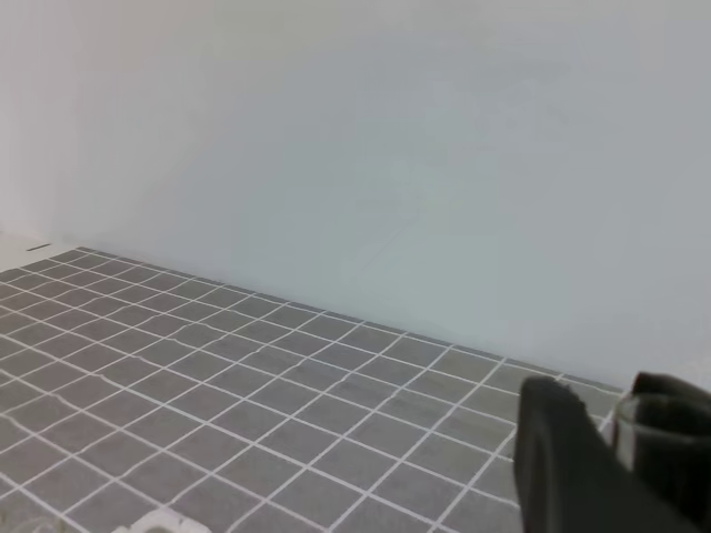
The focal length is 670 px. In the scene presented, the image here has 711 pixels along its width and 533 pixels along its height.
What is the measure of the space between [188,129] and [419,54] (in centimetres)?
29.3

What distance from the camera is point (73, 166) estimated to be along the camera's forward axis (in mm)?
877

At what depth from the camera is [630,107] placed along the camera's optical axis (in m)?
0.467

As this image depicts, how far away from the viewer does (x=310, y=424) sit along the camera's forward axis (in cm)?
48.8

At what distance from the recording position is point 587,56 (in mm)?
472

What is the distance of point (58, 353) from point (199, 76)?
306 mm

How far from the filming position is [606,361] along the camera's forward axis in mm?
534

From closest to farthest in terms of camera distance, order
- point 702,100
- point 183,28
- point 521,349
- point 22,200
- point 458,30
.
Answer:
point 702,100 < point 458,30 < point 521,349 < point 183,28 < point 22,200

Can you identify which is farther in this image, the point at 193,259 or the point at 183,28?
the point at 193,259

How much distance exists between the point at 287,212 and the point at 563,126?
0.948ft

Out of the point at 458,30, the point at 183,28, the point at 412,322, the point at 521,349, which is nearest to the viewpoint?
the point at 458,30

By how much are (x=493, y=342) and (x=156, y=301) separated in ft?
1.179

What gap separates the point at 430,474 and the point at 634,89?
0.957ft

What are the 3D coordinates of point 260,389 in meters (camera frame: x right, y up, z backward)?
(-0.066, -0.083, -0.538)

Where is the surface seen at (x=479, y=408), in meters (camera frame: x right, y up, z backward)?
(0.101, -0.092, -0.503)

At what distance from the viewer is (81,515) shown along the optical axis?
40.6cm

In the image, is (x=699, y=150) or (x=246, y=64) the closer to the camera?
(x=699, y=150)

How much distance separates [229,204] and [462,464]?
40.6 cm

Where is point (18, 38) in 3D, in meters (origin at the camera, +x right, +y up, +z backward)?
(-0.411, 0.311, -0.859)

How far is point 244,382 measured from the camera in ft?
1.801

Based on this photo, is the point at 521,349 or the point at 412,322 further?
the point at 412,322

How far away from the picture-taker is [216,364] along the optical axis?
581 millimetres

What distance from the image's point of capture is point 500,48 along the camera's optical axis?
19.88 inches
